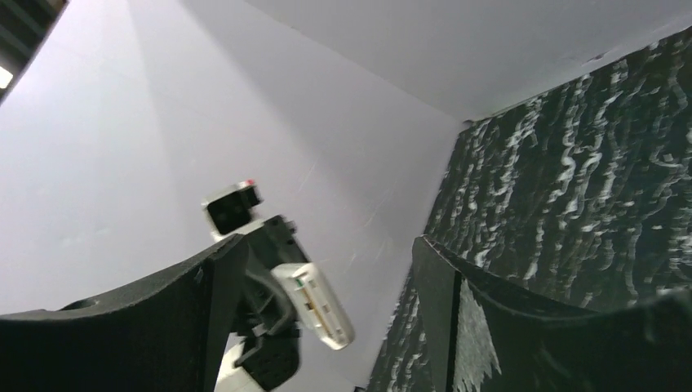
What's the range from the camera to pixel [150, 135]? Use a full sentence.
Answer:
From the lens, pixel [150, 135] is about 76.9 cm away.
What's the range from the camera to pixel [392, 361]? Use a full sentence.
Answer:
From the lens, pixel [392, 361] is about 76.7 cm away.
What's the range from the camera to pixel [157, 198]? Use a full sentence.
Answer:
From the lens, pixel [157, 198] is about 76.4 cm away.
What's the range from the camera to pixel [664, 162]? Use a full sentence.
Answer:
From the lens, pixel [664, 162] is about 41.2 cm away.
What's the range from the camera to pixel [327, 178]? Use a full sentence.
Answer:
From the lens, pixel [327, 178] is about 86.8 cm away.
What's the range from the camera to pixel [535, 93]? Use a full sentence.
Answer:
From the lens, pixel [535, 93] is about 72.4 cm away.
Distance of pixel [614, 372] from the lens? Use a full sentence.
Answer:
From the look of it, pixel [614, 372] is 4.4 cm from the camera.
